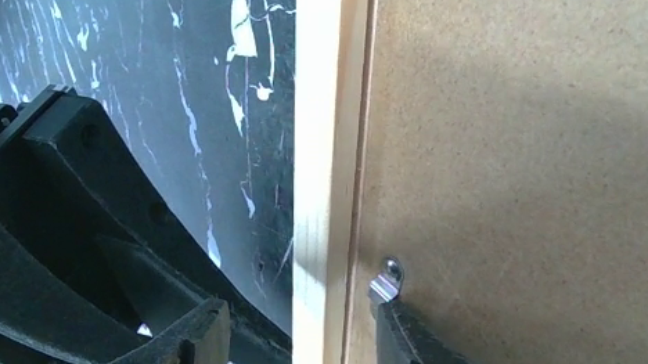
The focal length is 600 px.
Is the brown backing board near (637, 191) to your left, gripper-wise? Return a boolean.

false

